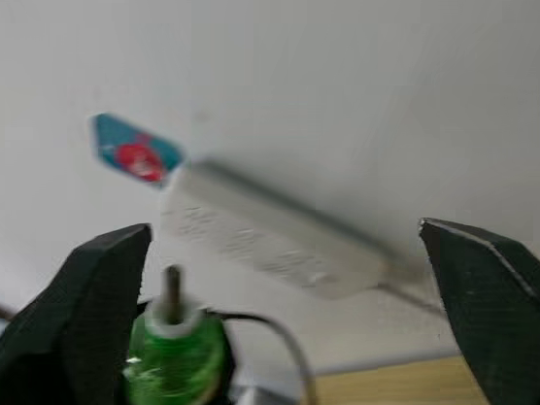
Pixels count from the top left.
Prompt: If you measured from the camera, how much farther would point (151,139) be than the held bottle near (173,355)? Give it in inches.
Response: 5.5

Prompt: In this picture, how far from the camera is point (63,1)? Give it in inches.
Response: 7.9

Prompt: Compare the depth of point (129,252) and point (189,380); which is closer to the camera?
Response: point (129,252)

Prompt: Would you say point (183,360) is behind point (241,141), depth-wise, from the camera's view? Return a boolean.
Response: False

Prompt: the depth at point (341,261)? Give it in inches.
Response: 11.2

Prompt: How far would I have to move to get from the held bottle near (173,355) to point (241,141) in a straight line? Give it in inches.
Response: 6.0

Prompt: What's the 3D distance point (341,261) to point (63,1)? Give it in inches.
Response: 9.6

